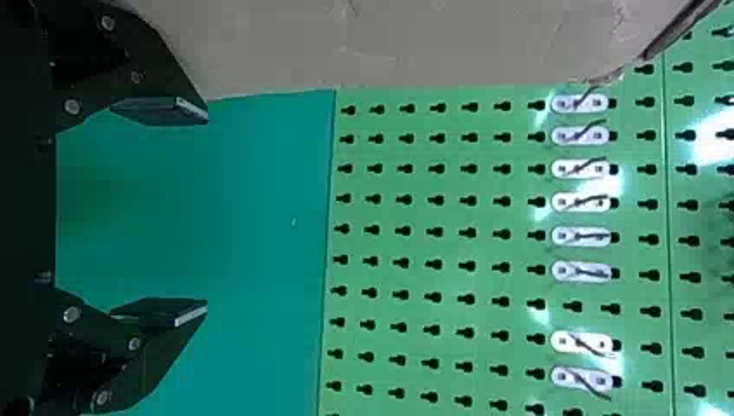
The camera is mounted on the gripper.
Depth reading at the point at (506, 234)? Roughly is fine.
60 cm.

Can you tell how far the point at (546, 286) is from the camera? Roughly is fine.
57 cm.

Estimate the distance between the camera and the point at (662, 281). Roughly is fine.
53 cm.

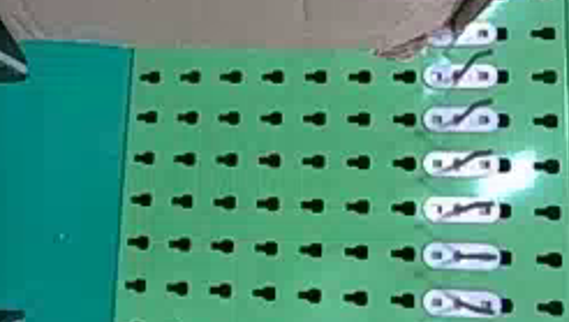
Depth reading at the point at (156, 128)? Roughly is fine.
62 cm.

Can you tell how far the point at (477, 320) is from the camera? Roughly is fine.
55 cm.

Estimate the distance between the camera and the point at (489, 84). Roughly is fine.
61 cm.

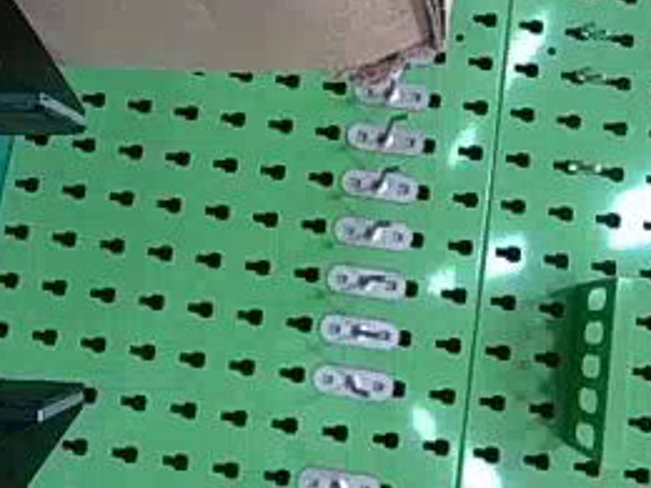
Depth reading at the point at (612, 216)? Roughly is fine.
60 cm.

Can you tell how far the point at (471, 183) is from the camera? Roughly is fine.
58 cm.

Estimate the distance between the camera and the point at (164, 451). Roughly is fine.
54 cm.

